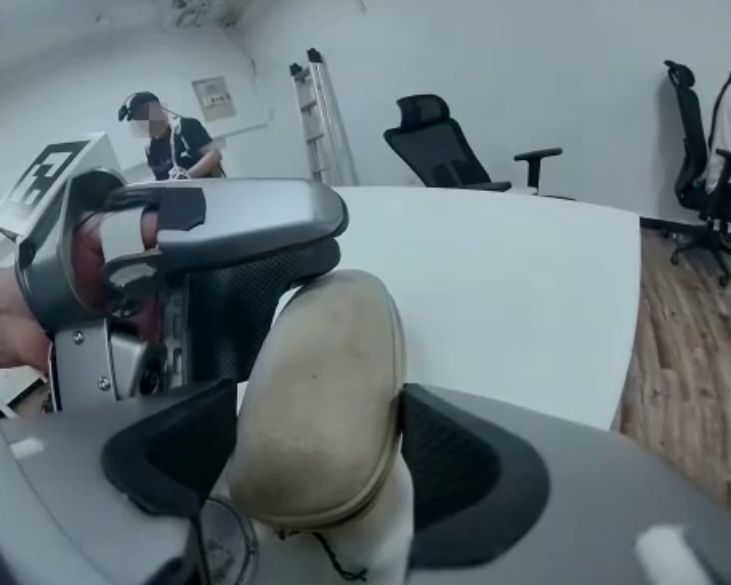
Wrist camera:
What depth does the camera see pixel (414, 64) at, in m? Format: JSON

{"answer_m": 1.43}

For this image, determine the depth of pixel (276, 140). Measure in m. Format: JSON

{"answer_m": 2.56}

Need depth of pixel (281, 229) from the camera. Measure in m. Format: JSON

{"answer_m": 0.07}

Say how far pixel (276, 140) is from pixel (488, 164). Measure in m. Format: JSON

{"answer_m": 2.44}

Checking: how far is pixel (388, 215) from my camera right now, in m? Format: JSON

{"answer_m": 0.39}

Range to pixel (496, 278), in m? Format: JSON

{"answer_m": 0.21}

